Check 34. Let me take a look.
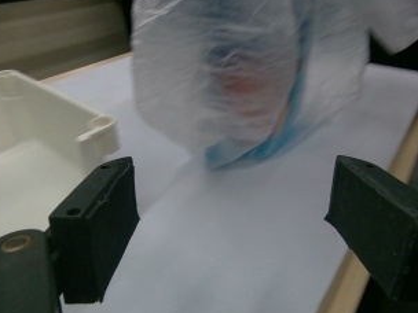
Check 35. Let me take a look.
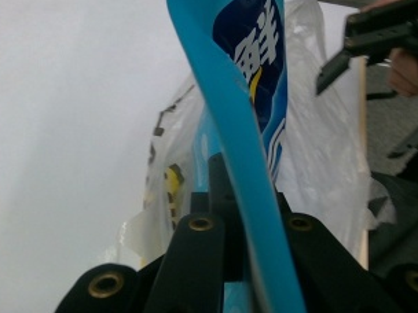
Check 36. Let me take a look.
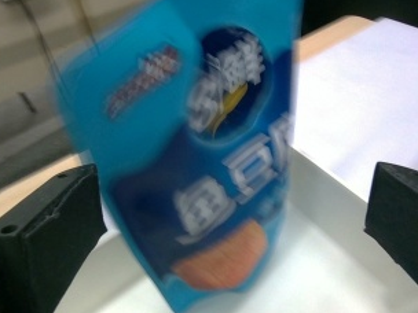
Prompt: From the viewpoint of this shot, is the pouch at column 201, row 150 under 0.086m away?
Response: No.

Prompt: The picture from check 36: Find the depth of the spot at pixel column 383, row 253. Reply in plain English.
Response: About 0.259m.

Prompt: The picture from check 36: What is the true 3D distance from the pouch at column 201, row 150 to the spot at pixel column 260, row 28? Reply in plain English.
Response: I'd say 0.075m.

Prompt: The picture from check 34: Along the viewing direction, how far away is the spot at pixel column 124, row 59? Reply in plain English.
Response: About 0.578m.

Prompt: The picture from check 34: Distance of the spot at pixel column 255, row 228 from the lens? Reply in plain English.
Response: I'd estimate 0.241m.

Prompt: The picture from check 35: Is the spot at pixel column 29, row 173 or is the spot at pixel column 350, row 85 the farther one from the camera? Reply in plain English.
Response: The spot at pixel column 350, row 85, I'd say.

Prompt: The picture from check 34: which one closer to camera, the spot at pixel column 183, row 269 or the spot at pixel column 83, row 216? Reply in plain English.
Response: Closer: the spot at pixel column 83, row 216

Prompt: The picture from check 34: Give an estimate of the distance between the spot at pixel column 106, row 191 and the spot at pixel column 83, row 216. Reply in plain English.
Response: Looks like 0.014m.

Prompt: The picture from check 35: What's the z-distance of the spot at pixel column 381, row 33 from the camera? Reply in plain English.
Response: Roughly 0.247m.

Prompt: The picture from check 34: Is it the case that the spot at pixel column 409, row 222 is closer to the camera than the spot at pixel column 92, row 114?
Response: Yes.

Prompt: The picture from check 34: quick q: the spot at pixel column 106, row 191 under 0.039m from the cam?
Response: No.

